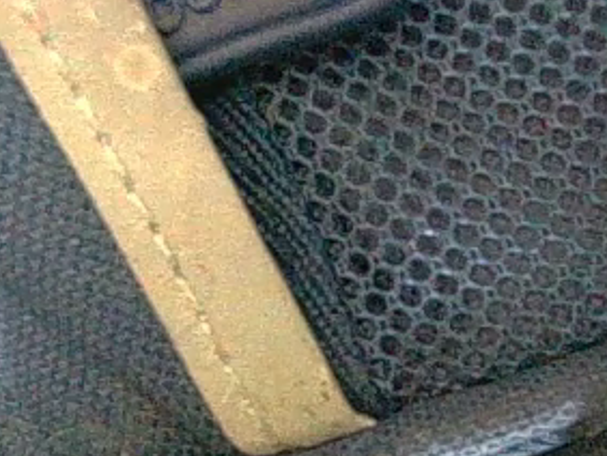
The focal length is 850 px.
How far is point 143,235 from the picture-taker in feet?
0.297

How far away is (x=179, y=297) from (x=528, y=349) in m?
0.038

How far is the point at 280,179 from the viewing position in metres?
0.093

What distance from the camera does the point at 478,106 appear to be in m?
0.090

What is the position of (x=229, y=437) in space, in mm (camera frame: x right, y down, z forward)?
(-8, 23, 91)

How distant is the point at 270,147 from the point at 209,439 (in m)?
0.032

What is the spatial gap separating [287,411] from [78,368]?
2.3 cm

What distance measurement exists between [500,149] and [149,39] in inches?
1.47

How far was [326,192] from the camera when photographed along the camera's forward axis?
0.093m

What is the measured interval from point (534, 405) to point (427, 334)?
0.014 metres

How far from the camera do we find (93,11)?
0.086 m

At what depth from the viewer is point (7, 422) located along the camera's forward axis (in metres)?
0.094

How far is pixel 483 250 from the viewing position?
0.091 metres

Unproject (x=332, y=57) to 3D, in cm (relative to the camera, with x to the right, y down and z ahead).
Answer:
(0.3, -1.8, 9.2)

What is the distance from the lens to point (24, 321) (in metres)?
0.094

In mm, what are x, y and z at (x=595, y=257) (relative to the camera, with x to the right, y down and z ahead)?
(31, 3, 87)

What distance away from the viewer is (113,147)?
0.089 meters
